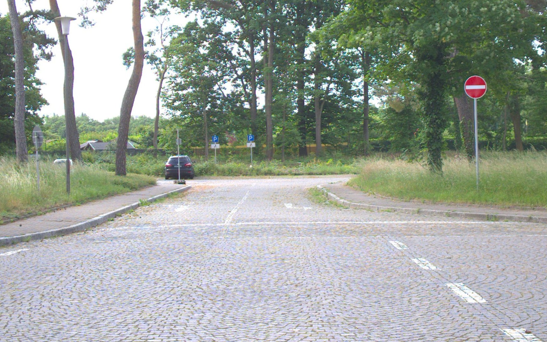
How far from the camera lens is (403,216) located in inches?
1028

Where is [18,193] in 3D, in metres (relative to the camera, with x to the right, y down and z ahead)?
(-6.26, 0.55, 26.22)

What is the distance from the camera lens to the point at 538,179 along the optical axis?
26.3m

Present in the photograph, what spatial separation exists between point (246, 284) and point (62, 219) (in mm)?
13313

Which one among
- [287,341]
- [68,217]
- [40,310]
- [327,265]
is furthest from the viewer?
[68,217]

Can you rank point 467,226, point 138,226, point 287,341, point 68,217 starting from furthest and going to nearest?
point 68,217
point 138,226
point 467,226
point 287,341

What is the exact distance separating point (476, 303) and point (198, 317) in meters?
2.78

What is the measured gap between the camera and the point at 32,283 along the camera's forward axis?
12558 mm

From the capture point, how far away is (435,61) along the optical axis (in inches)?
1282

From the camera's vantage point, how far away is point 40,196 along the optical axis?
27938 mm

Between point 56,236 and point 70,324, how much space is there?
39.5ft

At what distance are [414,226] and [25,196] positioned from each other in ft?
32.6

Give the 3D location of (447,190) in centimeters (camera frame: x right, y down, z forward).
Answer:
(490, 53, 3025)

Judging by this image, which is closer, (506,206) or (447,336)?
(447,336)

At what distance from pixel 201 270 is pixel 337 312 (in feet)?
13.0

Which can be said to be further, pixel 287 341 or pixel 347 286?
pixel 347 286

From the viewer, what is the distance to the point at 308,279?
41.3ft

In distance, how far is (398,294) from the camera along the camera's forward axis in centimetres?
1122

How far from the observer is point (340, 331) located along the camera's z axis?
9.03 meters

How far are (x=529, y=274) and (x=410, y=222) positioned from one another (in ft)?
33.6

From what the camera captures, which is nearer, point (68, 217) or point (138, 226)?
point (138, 226)

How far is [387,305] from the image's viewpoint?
10380mm

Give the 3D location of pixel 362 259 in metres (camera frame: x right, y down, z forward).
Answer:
(1.25, 1.23, 15.11)
